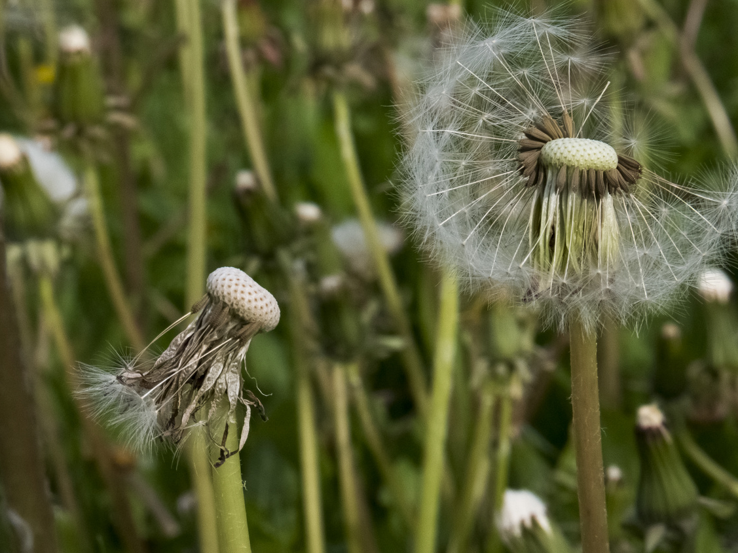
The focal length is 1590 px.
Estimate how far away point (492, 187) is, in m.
0.208
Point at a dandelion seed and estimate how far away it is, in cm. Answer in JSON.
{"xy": [555, 182], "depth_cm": 19.3}
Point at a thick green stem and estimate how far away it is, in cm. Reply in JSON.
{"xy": [378, 251], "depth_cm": 30.2}
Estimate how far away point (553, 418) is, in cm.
35.2
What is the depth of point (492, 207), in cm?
20.7
